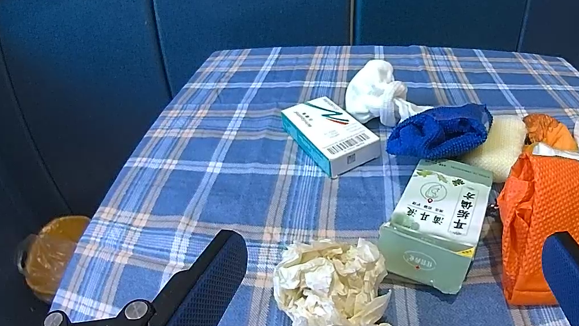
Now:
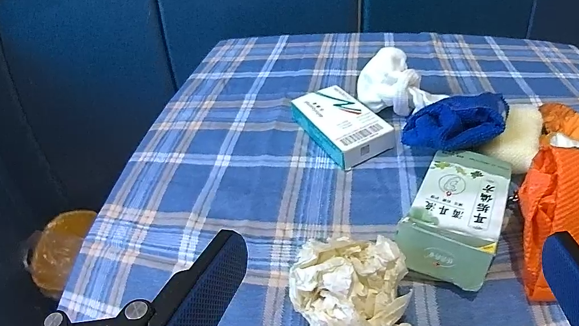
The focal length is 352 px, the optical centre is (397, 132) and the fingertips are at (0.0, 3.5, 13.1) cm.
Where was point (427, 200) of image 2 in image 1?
[408, 207]
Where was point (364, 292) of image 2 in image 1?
[344, 291]
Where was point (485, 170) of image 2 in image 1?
[467, 178]
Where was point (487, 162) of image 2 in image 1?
[469, 171]
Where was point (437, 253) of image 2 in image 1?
[417, 257]
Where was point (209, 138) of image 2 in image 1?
[202, 145]
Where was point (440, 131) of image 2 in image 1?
[423, 141]
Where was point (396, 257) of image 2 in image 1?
[376, 259]
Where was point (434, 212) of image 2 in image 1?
[415, 218]
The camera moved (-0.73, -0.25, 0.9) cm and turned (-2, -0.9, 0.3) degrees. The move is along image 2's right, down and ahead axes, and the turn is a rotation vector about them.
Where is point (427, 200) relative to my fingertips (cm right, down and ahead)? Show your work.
In image 1: (408, 207)
Lens distortion: small
With the camera's turn undone = (408, 207) rotated by (2, 0.9, -0.3) degrees = (414, 194)
Disparity in x = 414 - 427 = -13 px
Pixels from centre = 414 - 397 = 17 px
Depth = (focal length * move right - pixels from centre * move ahead) / disparity = (352 * (-0.73) - 17 * 0.9) / (-13) = (-256.96 - 15.3) / (-13) = -272.26 / (-13) = 20.9 cm
Right of the camera = (x - centre x) * depth / focal length = (427 - 397) * 20.9 / 352 = 1.8 cm
Down from the camera = (y - centre y) * depth / focal length = (200 - 132) * 20.9 / 352 = 4.0 cm
From the fingertips = (right, down, depth) - fingertips = (1.8, 4.0, 20.9) - (0.0, 3.5, 13.1) = (1.8, 0.5, 7.8) cm
Is that point where the fingertips would close? no
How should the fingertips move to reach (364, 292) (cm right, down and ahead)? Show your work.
In image 1: (344, 291)
Lens distortion: too large to triangulate
Estimated depth ≈ 15.0 cm
Right of the camera ≈ -1.5 cm
Down from the camera ≈ 7.4 cm
From the fingertips = (right, down, depth) - fingertips = (-1.5, 7.4, 15.0) - (0.0, 3.5, 13.1) = (-1.5, 3.9, 1.9) cm
Is that point where the fingertips would close? no
